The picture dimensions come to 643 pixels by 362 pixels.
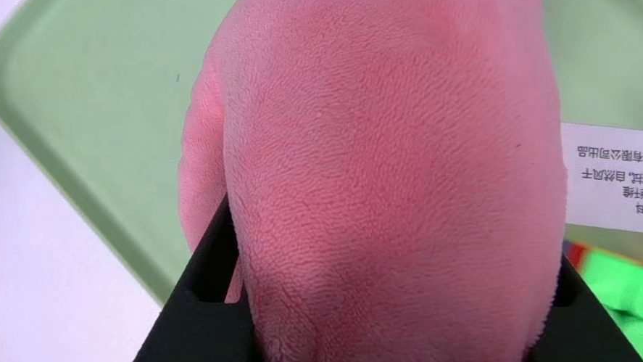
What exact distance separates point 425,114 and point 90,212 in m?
0.232

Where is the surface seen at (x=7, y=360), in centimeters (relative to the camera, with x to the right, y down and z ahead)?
(-18.1, 10.4, 27.0)

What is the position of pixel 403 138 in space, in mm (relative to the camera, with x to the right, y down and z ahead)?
(13, -7, 77)

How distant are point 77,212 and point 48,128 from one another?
0.169ft

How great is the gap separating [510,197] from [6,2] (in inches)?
12.10

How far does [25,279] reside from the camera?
0.878 ft

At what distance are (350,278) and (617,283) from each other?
0.442 ft

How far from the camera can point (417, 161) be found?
0.077m

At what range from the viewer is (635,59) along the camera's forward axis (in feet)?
0.711

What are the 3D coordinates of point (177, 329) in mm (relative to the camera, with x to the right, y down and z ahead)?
(-25, 26, 81)

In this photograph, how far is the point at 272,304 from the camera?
8.1cm

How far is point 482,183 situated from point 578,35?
0.614 feet

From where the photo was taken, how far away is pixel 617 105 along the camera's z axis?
218 millimetres

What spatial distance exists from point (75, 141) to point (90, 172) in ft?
0.064

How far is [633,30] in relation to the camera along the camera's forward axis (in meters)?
0.216

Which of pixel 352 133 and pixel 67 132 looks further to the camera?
pixel 67 132

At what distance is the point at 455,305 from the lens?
75 mm

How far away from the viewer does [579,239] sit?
0.221 metres

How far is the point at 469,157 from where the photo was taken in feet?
0.249

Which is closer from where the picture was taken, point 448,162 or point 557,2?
point 448,162

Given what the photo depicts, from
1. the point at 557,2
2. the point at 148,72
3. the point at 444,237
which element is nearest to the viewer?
the point at 444,237

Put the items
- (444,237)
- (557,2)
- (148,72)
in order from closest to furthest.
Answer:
(444,237)
(557,2)
(148,72)

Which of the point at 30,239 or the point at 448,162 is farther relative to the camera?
the point at 30,239
